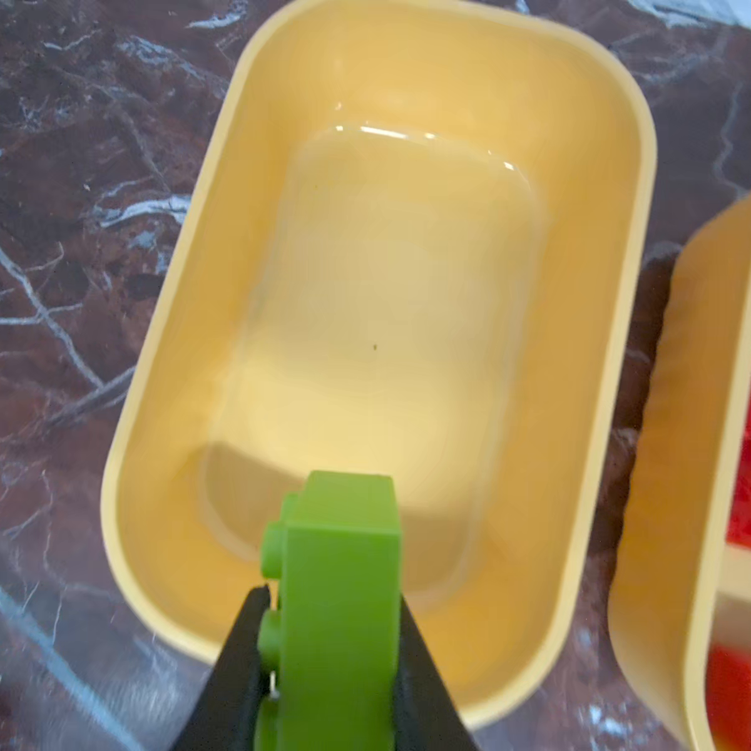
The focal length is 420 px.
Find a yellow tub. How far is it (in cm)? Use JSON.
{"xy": [392, 314], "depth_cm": 21.4}
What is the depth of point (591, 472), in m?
0.140
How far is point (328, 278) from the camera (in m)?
0.219
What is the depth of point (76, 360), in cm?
22.6
